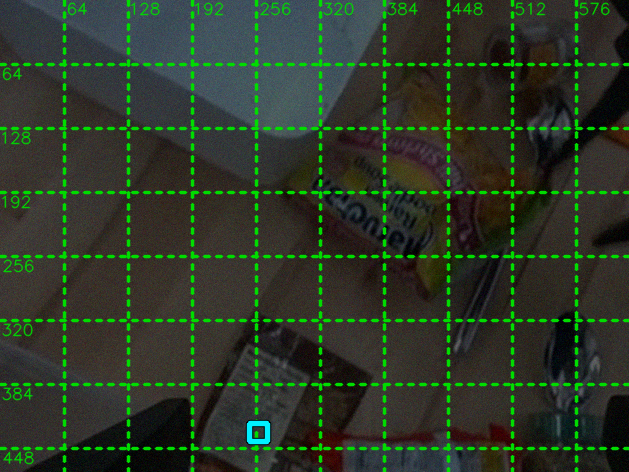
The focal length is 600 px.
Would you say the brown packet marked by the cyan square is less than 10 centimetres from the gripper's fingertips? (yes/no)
no
